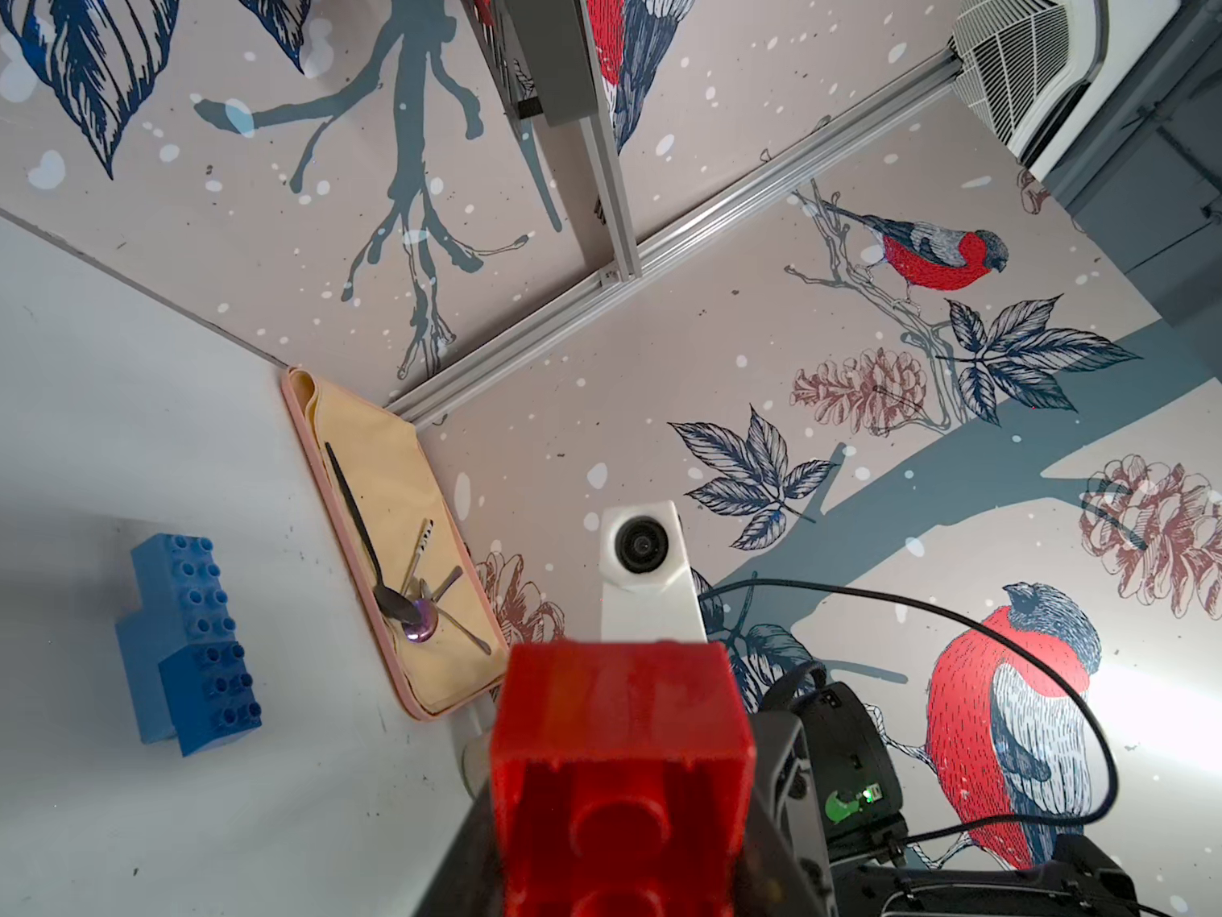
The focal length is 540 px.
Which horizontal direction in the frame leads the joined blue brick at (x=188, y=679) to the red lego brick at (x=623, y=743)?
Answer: Right.
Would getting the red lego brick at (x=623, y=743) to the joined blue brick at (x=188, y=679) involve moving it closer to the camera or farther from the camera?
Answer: Farther.
